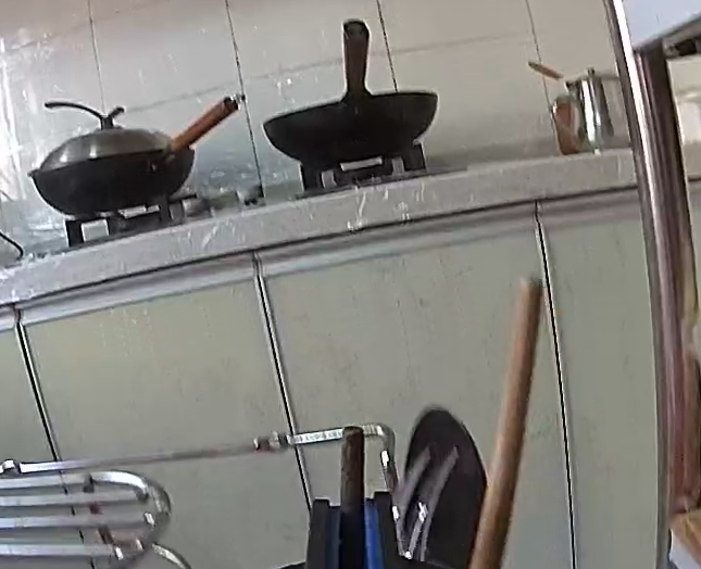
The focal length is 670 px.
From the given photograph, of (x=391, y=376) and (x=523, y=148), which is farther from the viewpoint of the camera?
(x=523, y=148)

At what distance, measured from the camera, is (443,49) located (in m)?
1.416

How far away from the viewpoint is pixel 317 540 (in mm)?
103

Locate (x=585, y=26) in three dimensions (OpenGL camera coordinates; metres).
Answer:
(0.530, 0.596, -1.384)

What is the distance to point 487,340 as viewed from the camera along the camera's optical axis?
3.040ft

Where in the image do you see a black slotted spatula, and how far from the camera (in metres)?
[438,484], 0.155 metres

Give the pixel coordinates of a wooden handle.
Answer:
[509, 431]

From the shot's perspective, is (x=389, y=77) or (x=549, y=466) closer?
(x=549, y=466)

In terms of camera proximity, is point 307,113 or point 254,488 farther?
point 307,113

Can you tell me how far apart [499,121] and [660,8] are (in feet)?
3.583

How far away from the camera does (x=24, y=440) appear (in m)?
0.980

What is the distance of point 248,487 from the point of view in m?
0.973

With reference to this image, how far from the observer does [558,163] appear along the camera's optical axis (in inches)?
34.69

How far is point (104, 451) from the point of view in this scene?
38.41 inches

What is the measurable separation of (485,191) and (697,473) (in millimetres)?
521

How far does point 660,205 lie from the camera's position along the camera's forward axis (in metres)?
0.434

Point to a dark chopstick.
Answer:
[350, 484]

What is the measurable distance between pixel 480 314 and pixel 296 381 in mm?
278

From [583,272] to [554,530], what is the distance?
0.407 metres

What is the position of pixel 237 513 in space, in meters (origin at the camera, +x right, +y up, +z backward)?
(-0.175, -0.350, -0.981)
